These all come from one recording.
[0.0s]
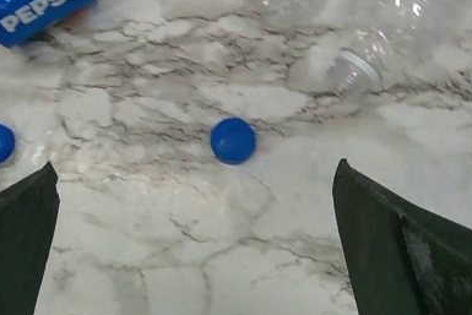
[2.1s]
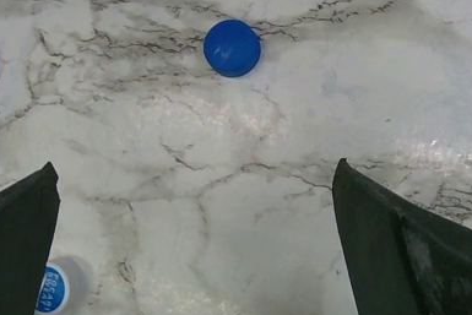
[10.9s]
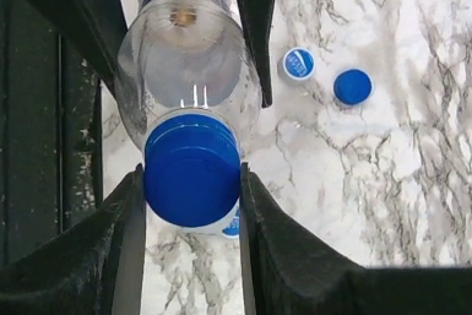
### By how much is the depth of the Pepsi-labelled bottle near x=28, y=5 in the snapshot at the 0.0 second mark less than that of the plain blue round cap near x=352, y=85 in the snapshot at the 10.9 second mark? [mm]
77 mm

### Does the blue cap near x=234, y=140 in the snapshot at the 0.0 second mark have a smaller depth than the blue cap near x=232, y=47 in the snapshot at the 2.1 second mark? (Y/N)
N

